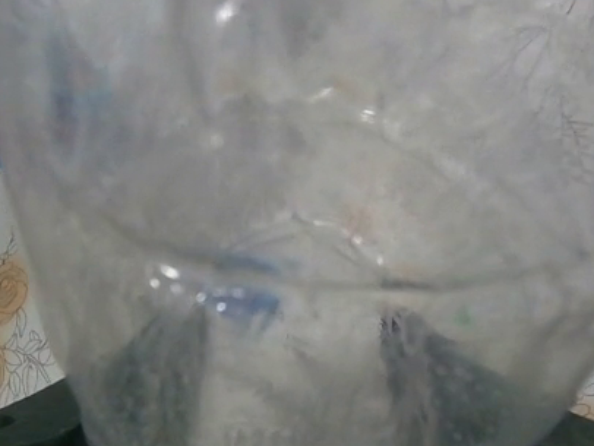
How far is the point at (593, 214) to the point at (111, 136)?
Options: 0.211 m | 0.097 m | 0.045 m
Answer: 0.211 m
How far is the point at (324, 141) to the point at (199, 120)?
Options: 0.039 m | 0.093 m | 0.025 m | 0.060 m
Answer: 0.060 m
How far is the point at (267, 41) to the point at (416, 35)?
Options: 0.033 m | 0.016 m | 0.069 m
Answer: 0.069 m
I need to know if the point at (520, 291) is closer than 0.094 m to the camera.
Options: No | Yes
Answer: No
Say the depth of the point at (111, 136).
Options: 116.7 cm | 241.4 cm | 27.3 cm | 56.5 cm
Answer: 27.3 cm
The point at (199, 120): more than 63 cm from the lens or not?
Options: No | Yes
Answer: No
